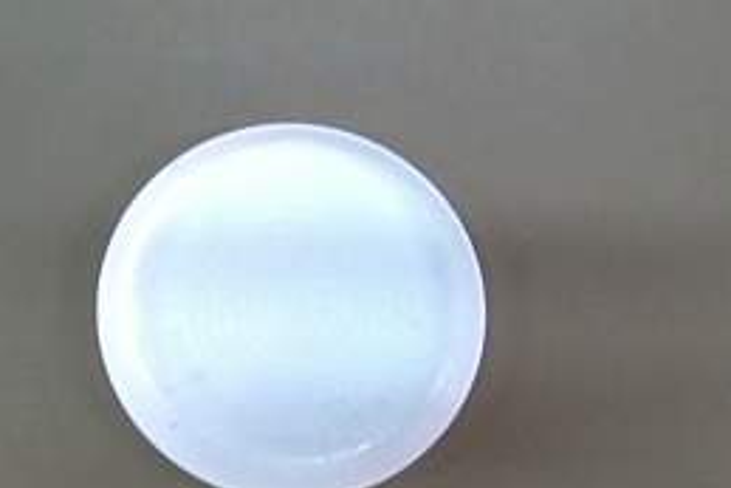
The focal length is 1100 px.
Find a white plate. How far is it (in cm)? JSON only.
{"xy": [286, 289], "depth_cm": 53.9}
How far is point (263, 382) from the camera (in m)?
0.547
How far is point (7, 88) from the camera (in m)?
0.519
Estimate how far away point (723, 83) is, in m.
0.528
